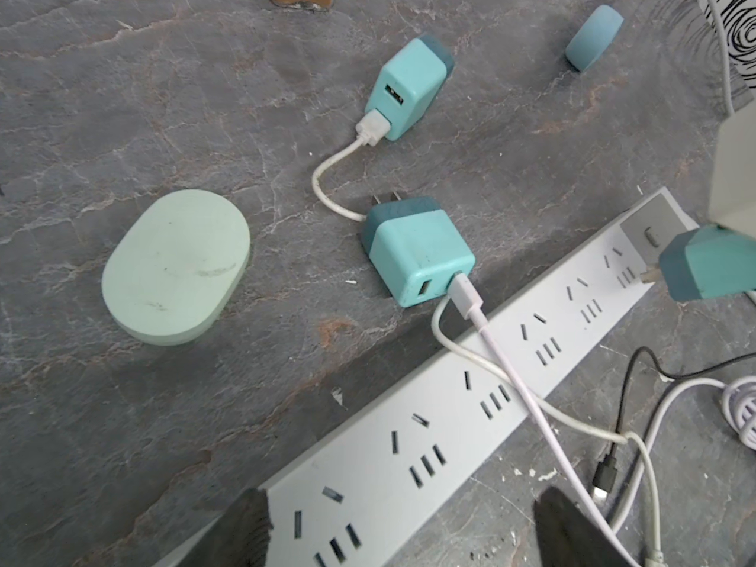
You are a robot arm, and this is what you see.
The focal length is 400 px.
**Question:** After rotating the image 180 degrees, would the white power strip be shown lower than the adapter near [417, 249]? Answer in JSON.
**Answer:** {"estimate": "no"}

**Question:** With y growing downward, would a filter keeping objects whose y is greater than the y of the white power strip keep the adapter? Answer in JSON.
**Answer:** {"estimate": "no"}

